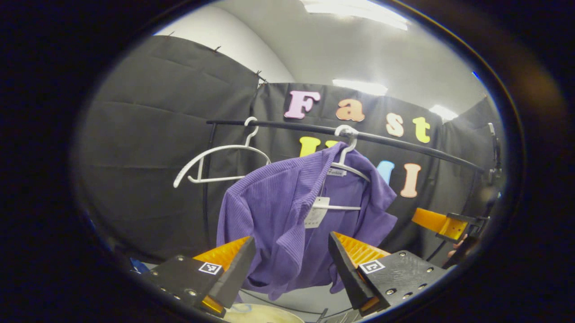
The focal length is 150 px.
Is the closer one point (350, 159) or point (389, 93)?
point (350, 159)

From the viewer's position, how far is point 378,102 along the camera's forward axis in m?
1.038

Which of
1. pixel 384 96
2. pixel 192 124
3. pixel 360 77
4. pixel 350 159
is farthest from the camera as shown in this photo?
pixel 360 77

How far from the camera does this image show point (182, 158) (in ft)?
2.446

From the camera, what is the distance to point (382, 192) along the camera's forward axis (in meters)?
0.256

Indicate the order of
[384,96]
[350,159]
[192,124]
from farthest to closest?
1. [384,96]
2. [192,124]
3. [350,159]

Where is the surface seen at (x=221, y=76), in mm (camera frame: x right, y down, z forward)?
(-585, -860, 936)

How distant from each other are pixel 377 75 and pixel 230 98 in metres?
2.674

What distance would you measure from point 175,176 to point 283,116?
1040mm

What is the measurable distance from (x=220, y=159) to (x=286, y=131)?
61.4 cm

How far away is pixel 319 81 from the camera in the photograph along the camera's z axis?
266.6 cm

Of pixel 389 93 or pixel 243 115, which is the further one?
pixel 389 93

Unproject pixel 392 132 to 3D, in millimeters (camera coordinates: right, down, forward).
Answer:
(932, -316, 1002)

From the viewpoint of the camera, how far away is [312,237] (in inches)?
11.21

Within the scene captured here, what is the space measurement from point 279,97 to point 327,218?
51.97 inches

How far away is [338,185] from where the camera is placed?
0.959 ft

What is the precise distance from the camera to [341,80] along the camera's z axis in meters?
2.438

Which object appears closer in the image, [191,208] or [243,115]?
[191,208]

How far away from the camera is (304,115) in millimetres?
1209

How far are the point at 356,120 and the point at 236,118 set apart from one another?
1.044m

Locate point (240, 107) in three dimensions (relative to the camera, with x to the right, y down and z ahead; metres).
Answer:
(-0.434, -0.566, 1.150)

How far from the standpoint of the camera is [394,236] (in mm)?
832

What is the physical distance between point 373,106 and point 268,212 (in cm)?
134.4
